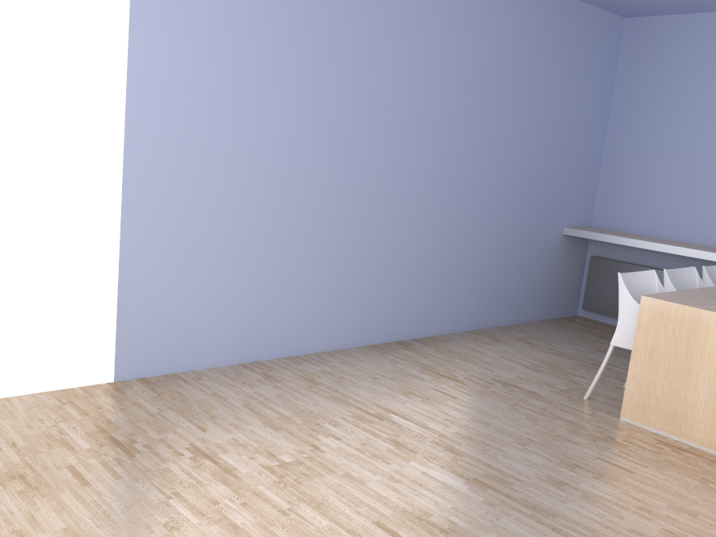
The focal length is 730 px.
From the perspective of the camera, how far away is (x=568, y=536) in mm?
2744

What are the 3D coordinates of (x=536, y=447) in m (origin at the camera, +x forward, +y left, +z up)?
(3.58, -0.88, -0.88)

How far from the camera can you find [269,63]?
4.13 m

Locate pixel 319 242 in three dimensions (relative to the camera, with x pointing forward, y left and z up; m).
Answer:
(4.63, 0.25, 0.17)

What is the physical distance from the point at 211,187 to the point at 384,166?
4.35 feet

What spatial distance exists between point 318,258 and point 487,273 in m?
1.77

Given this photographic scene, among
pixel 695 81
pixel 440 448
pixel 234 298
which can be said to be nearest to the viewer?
pixel 440 448

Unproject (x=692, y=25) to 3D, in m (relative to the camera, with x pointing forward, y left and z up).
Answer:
(6.05, -2.75, 2.00)

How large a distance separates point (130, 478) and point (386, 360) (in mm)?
2254

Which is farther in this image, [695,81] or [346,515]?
[695,81]

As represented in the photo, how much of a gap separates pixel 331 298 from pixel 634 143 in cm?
335

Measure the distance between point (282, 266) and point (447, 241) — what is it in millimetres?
1522

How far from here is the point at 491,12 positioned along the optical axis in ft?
17.4

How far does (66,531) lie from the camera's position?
2411 mm

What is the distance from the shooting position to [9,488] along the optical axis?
265 centimetres

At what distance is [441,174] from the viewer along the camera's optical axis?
5.27 metres

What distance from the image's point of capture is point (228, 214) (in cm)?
414

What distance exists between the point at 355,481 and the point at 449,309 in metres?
2.78

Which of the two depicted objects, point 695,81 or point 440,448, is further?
point 695,81

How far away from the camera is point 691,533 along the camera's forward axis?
2874 millimetres

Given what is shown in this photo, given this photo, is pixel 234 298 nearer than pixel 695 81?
Yes

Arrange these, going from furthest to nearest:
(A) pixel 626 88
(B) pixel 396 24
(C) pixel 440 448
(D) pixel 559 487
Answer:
(A) pixel 626 88 > (B) pixel 396 24 > (C) pixel 440 448 > (D) pixel 559 487

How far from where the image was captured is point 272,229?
436 cm
